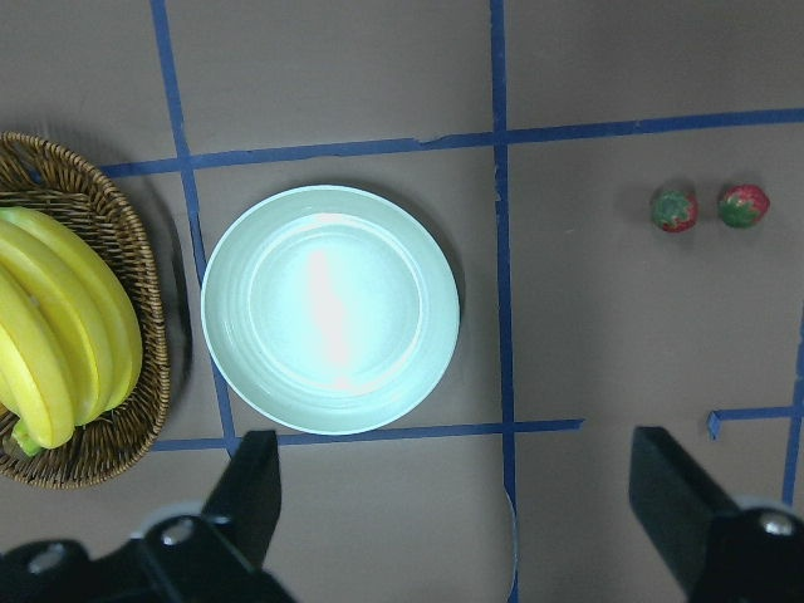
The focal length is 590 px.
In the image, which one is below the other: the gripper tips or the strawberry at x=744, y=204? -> the gripper tips
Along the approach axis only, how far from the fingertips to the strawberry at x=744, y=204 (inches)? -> ~11 inches
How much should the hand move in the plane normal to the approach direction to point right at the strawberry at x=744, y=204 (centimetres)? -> right by 22 centimetres / up by 5 centimetres
